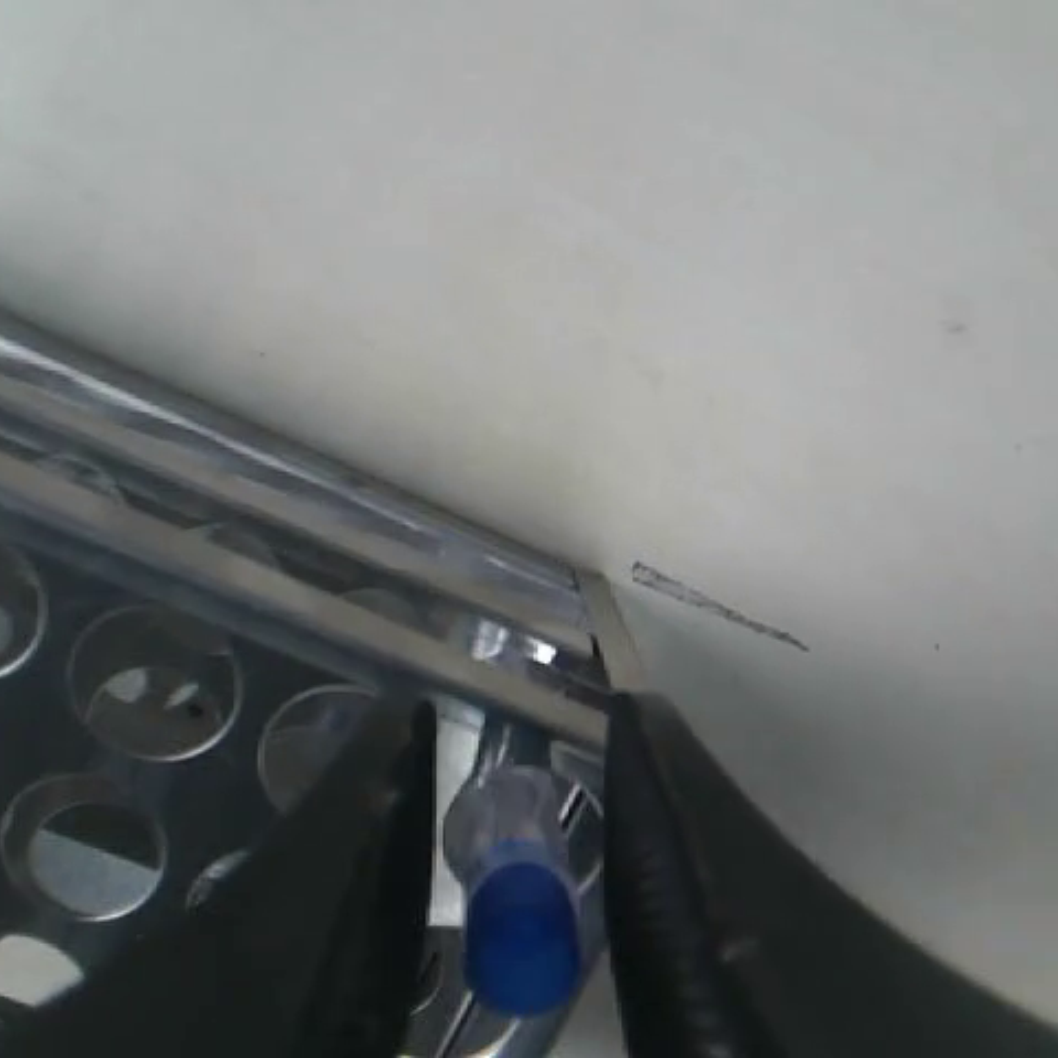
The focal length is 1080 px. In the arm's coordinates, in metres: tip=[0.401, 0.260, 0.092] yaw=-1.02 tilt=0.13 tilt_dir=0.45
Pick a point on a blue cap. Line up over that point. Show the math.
Blue cap: pixel (525, 970)
Going straight down, the gripper lands at: (525, 772)
Error right in the picture ≈ 0.000 m
Error up in the picture ≈ -0.004 m
Picture right, in the arm's axes = (cos(yaw), sin(yaw)) = (cos(-1.02), sin(-1.02)) = (0.523, -0.852)
Picture up, in the arm's axes = (-sin(yaw), cos(yaw)) = (0.852, 0.523)
Move = error right * picture right + error up * picture up = 0.000 * (0.523, -0.852) + (-0.004) * (0.852, 0.523) = (-0.003, -0.002) m
New position = tip + move = (0.401, 0.260) + (-0.003, -0.002) = (0.398, 0.258) m
Length of the move = sqrt((-0.003)^2 + (-0.002)^2) = 0.004 m
Lined up before the move (within 0.02 m)? 0.004 < 0.02, so yes
